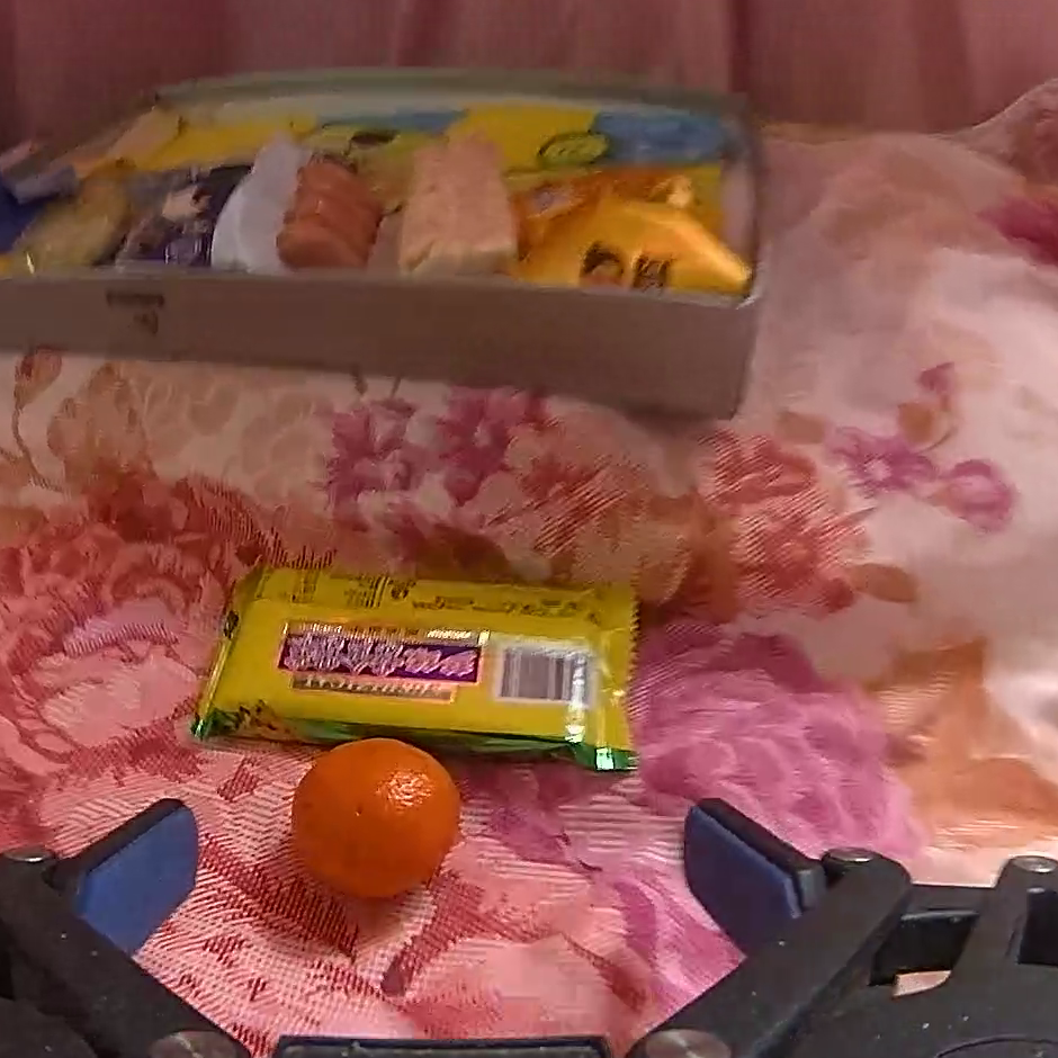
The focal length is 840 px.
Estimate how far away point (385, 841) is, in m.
0.17
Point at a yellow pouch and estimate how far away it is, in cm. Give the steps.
Location: (322, 657)
Edge pixels: (215, 656), (629, 678)
Span in the image = sqrt((629 - 215)^2 + (678 - 656)^2) = 415 px
Real span: about 10.8 cm
Distance = focal length * real span / span in the image = 840 * 10.8 / 415 = 21.9 cm
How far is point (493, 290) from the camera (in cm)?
20.7
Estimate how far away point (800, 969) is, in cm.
6.7
